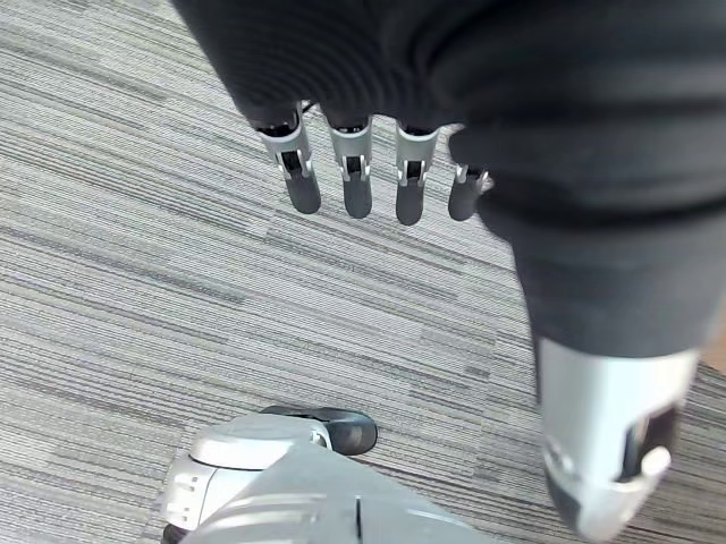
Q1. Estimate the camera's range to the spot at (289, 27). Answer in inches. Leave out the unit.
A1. 2.6

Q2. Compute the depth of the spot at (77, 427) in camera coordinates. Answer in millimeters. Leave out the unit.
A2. 440

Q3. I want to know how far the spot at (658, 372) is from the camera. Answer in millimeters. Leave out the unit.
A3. 62

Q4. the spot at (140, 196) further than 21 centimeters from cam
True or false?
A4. True.

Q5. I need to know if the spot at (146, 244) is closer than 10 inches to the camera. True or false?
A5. False.

